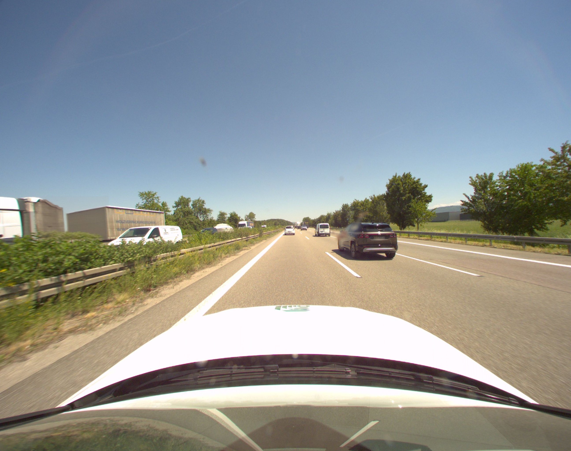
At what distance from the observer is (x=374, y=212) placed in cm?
4613

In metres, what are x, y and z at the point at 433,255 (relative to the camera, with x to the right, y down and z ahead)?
(7.05, 1.49, 10.45)

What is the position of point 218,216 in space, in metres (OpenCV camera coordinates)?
(-26.46, -2.72, 79.56)

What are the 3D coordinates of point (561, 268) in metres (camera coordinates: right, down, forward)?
(8.94, 1.44, 7.02)

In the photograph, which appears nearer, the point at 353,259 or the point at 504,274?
the point at 504,274

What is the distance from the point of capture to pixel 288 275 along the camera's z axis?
6.61 meters

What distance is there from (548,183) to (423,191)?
17734mm

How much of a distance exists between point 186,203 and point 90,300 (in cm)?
5696

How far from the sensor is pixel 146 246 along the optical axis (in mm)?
6110

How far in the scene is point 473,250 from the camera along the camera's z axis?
1205cm

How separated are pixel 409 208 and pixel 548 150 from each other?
19479 mm

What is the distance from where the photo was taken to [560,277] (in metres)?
5.82

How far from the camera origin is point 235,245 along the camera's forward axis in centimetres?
1348

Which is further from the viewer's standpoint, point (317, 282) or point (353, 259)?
point (353, 259)

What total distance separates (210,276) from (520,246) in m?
17.9

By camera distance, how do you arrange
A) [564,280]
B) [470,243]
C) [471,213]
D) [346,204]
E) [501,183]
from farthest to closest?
[346,204] > [471,213] > [501,183] > [470,243] > [564,280]

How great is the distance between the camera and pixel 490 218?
19.4 m

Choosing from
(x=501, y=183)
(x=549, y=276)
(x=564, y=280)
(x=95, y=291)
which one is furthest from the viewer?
(x=501, y=183)

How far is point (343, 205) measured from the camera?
6820 cm

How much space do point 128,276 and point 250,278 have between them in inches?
117

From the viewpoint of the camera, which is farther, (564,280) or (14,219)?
(14,219)

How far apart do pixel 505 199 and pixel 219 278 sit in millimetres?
24548

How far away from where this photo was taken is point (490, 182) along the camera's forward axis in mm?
19992
